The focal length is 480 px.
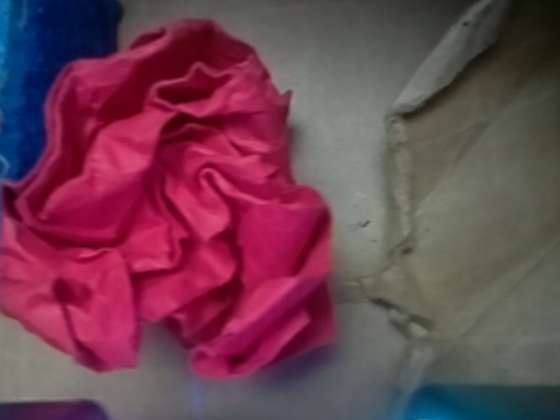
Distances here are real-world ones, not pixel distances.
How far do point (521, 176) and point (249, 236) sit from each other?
0.204 feet

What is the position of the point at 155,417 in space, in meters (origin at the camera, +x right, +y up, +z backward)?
(-0.029, -0.049, -0.107)

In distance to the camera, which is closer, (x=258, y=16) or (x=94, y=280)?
(x=94, y=280)

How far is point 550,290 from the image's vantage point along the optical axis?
0.341 ft

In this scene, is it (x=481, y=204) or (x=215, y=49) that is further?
(x=481, y=204)

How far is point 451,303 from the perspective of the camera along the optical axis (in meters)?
0.104

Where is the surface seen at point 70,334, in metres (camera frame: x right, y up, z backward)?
(-0.030, -0.018, -0.065)

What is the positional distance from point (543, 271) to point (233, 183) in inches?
2.80

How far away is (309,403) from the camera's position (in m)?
0.106

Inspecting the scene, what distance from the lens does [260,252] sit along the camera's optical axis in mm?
76

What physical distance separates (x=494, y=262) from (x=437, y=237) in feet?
0.044

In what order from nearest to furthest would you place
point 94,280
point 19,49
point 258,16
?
point 94,280 < point 19,49 < point 258,16

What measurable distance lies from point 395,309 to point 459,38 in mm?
53

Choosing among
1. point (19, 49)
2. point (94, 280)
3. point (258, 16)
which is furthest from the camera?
point (258, 16)

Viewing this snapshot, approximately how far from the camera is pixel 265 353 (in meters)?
0.079

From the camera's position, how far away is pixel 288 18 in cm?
11.3

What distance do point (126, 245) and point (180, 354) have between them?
46mm

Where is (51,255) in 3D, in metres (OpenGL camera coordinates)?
(-0.035, -0.007, -0.070)

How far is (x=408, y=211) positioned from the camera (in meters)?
0.100

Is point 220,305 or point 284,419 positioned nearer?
point 220,305

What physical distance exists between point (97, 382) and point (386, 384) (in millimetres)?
67

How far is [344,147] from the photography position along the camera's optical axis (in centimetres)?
11.0

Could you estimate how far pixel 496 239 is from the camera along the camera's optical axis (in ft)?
0.341
